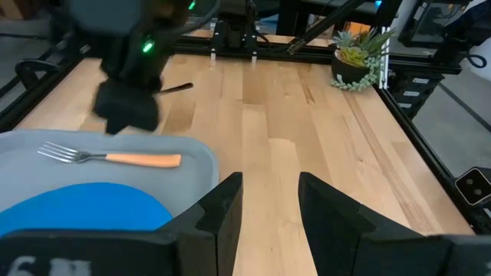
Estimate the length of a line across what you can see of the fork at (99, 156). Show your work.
Real span ≈ 22.4 cm
Opposite edges: (37, 150), (180, 164)
Apparent span = √((180 - 37)² + (164 - 150)²) = 144 px
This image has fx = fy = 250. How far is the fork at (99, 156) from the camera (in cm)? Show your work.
Depth = focal length × real span / apparent span = 250 × 22.4 / 144 = 38.9 cm
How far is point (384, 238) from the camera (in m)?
0.054
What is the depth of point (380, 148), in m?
0.470
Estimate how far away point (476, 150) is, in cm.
199.1
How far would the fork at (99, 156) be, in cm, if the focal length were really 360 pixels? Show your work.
Depth = focal length × real span / apparent span = 360 × 22.4 / 144 = 56.0 cm
